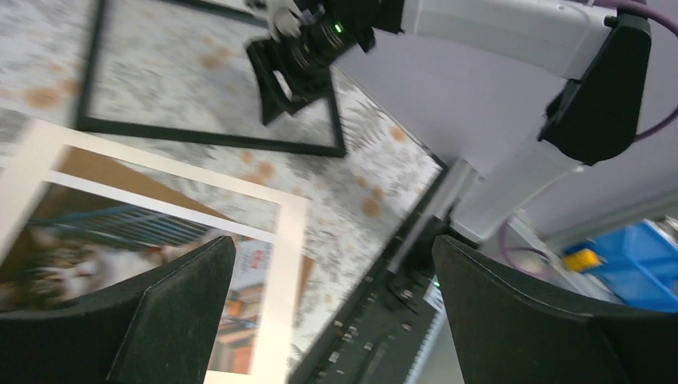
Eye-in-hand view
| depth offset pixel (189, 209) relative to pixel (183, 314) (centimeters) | 40.4 |
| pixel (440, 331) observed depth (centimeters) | 59.0 |
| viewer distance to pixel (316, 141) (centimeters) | 66.4 |
